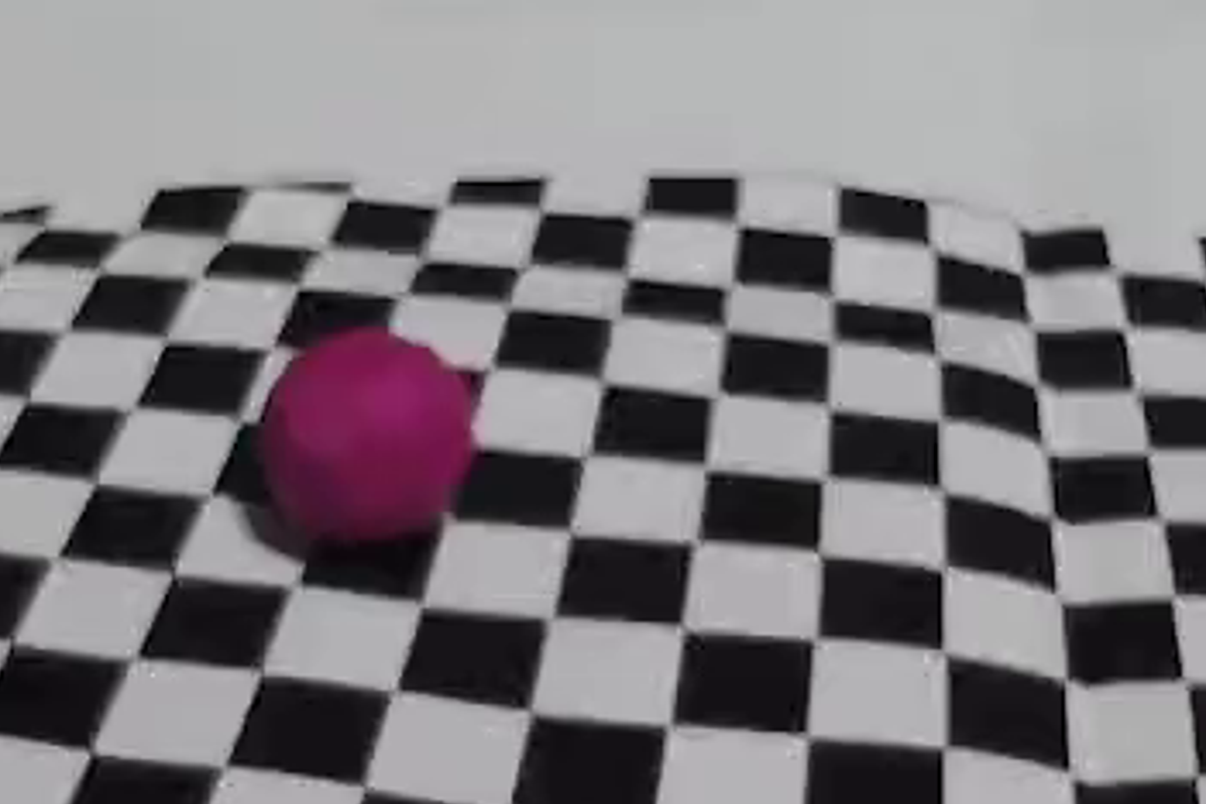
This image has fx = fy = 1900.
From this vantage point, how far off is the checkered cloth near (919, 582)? 28.9 cm
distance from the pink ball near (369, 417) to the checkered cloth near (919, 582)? 8.9 cm
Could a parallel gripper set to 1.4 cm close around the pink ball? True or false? False
